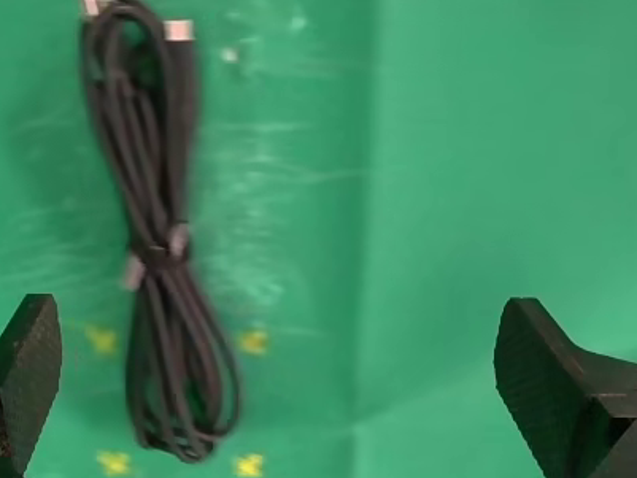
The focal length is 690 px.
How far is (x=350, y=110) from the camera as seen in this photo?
26.4cm

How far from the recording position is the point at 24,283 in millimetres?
265

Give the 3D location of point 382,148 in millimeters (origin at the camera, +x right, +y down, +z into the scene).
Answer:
(23, -34, 269)

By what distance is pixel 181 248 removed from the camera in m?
0.258

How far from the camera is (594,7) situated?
0.871 ft

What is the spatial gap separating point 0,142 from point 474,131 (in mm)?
178

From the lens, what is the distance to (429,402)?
30.1cm

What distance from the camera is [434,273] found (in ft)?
0.936

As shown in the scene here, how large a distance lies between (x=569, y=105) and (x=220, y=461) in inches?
7.97

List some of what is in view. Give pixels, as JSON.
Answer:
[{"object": "data cable", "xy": [158, 227]}]

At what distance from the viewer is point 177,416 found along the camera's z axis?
0.274m

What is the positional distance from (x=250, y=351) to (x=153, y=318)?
0.045 metres

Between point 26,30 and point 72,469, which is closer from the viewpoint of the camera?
point 26,30

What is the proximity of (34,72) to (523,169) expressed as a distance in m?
0.188

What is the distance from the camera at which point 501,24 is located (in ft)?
0.862

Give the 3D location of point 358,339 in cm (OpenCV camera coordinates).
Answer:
(1.6, 4.2, 28.9)
